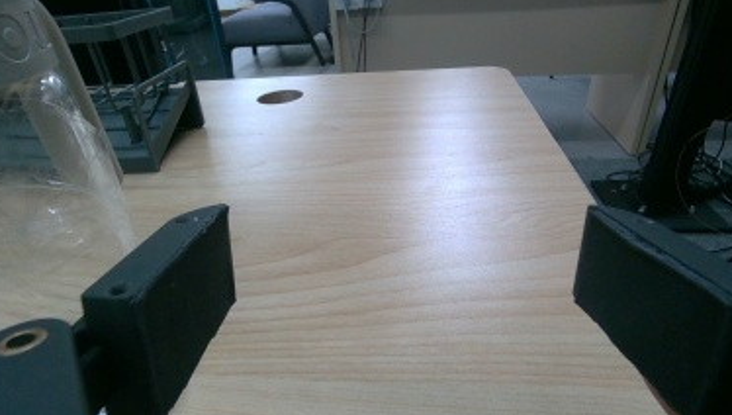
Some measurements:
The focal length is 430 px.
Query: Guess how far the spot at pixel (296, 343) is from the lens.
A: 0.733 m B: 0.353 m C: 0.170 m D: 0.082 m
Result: C
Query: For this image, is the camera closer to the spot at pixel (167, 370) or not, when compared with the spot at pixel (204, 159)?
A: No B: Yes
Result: B
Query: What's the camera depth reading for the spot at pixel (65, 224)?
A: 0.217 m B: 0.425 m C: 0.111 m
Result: C
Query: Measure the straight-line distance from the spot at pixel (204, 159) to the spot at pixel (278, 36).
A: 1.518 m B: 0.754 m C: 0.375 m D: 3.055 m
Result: D
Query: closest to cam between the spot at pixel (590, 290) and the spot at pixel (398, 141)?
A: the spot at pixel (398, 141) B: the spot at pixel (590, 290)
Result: B
